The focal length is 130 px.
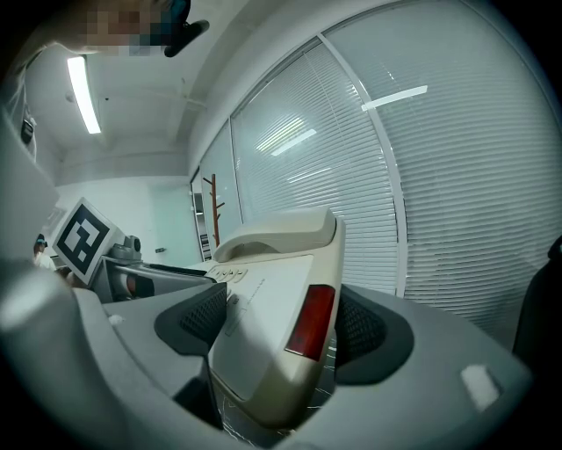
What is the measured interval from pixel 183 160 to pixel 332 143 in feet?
10.214

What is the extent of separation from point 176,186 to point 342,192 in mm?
3021

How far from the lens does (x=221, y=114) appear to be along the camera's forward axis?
1.083 meters

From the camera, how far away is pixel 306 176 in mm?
657

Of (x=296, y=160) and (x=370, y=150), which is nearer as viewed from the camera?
(x=370, y=150)

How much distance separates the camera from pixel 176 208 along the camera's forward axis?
2.256 m

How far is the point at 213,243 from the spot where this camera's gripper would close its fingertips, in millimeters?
1991

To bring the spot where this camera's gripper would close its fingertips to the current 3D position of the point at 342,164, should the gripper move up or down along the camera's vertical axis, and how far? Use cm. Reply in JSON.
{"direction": "up", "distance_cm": 30.7}

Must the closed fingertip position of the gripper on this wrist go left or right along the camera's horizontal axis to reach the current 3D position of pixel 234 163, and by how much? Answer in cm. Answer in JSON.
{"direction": "left", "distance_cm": 38.8}

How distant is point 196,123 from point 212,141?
897 millimetres

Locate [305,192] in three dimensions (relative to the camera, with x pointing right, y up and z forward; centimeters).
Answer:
(12.7, 15.5, 68.2)

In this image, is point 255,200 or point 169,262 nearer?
point 255,200

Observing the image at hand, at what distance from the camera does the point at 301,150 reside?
2.107 ft

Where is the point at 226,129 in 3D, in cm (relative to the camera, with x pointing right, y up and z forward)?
(-52.6, 88.9, 106.7)

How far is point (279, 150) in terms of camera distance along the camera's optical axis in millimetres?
734

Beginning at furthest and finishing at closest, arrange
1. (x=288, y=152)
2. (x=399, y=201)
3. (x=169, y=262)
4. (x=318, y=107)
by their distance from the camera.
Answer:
(x=169, y=262), (x=288, y=152), (x=318, y=107), (x=399, y=201)

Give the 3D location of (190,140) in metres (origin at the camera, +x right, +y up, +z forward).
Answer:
(-1.645, 1.487, 1.896)

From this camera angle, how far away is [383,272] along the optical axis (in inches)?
18.78

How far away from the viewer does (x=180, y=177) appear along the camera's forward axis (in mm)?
2311

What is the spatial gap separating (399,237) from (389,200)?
0.151m

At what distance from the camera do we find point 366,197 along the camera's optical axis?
0.487 m

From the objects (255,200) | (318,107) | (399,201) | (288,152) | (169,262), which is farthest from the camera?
(169,262)

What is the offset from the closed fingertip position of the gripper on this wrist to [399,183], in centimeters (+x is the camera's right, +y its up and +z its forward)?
(45.1, 20.0, 28.5)

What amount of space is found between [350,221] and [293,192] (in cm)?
33.9

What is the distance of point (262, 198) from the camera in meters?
0.908

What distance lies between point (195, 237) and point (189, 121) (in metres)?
2.318
